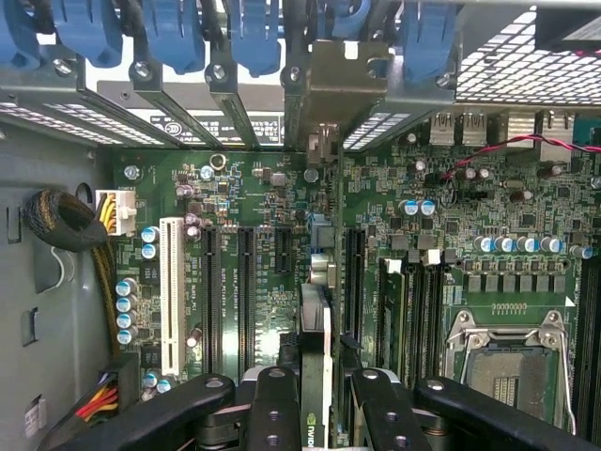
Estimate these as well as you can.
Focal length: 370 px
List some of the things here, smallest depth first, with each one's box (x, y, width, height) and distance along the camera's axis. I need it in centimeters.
- blue plastic clip: [52, 0, 71, 68]; 8.4 cm
- blue plastic clip: [143, 0, 62, 74]; 8.4 cm
- blue plastic clip: [397, 2, 60, 82]; 8.5 cm
- blue plastic clip: [230, 0, 51, 77]; 8.8 cm
- blue plastic clip: [329, 0, 42, 39]; 9.0 cm
- black cable bundle: [23, 189, 96, 166]; 14.6 cm
- white power connector: [96, 190, 41, 46]; 19.1 cm
- white PCI slot: [160, 217, 25, 159]; 19.8 cm
- blue silver capacitor: [141, 226, 19, 17]; 20.3 cm
- blue silver capacitor: [141, 243, 17, 16]; 20.4 cm
- blue silver capacitor: [116, 277, 22, 20]; 20.4 cm
- blue silver capacitor: [116, 295, 21, 18]; 20.4 cm
- black PCI slot: [201, 227, 22, 146]; 20.7 cm
- blue silver capacitor: [399, 200, 20, 16]; 20.9 cm
- black PCI slot: [238, 227, 18, 154]; 20.9 cm
- black PCI slot: [274, 226, 19, 48]; 21.0 cm
- black PCI slot: [345, 228, 21, 116]; 21.0 cm
- green motherboard: [114, 144, 487, 283]; 21.5 cm
- black PCI slot: [572, 257, 29, 187]; 22.5 cm

